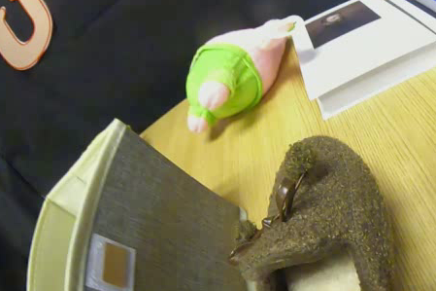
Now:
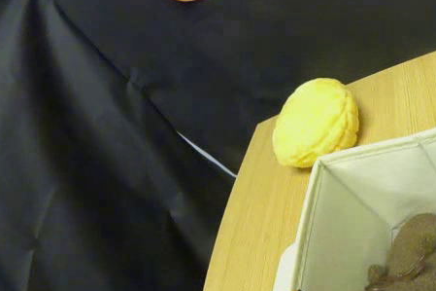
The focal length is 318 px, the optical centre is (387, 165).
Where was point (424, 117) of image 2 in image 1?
[178, 147]
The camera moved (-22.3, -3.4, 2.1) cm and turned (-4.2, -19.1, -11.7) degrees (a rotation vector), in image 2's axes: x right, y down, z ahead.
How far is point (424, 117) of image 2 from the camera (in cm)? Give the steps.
Match in image 1: (178, 147)
Lens distortion: too large to triangulate
Estimated depth ≈ 49.7 cm
